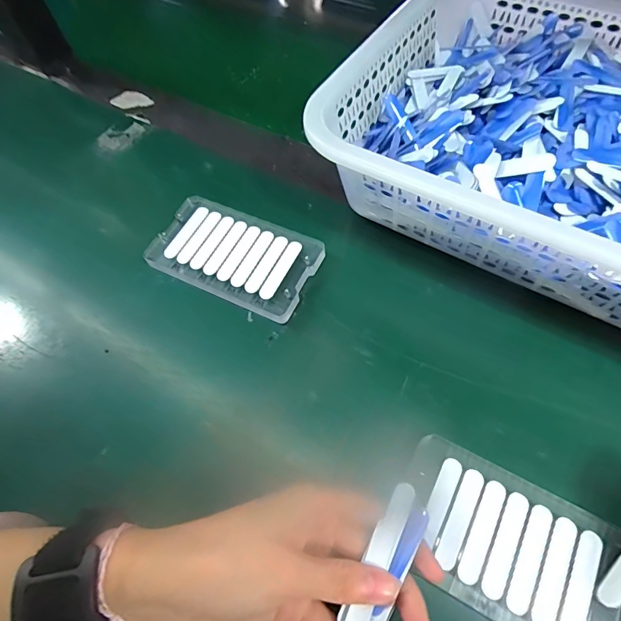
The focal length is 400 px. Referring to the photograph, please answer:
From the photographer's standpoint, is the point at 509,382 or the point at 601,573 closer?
the point at 601,573

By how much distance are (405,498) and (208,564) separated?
0.308 ft

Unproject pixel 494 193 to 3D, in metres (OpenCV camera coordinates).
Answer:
(0.116, -0.073, 0.254)

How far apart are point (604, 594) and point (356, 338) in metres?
0.179

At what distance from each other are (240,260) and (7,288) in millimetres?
1041

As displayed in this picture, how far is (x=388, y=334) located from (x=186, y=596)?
184mm

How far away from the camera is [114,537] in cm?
17.8

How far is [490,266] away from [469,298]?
30mm

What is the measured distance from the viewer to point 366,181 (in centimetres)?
26.1

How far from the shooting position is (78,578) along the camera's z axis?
16.6 centimetres

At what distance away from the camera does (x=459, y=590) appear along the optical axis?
0.195 meters

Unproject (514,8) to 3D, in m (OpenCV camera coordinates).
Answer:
(0.175, -0.260, 0.346)

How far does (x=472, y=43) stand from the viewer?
369 millimetres

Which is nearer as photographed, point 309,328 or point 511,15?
point 309,328

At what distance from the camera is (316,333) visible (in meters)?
0.275

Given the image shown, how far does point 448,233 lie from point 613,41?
23.5 centimetres

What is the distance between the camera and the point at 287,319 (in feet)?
0.932

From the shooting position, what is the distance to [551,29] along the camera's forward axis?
1.109 feet

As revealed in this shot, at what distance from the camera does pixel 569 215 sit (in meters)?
0.254

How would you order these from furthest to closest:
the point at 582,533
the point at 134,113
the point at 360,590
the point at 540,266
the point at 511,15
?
the point at 134,113
the point at 511,15
the point at 540,266
the point at 582,533
the point at 360,590

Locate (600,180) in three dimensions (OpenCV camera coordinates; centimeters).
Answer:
(18.6, -8.3, 25.7)

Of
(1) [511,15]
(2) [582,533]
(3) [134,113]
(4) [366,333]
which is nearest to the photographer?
(2) [582,533]

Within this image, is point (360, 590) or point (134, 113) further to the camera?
point (134, 113)
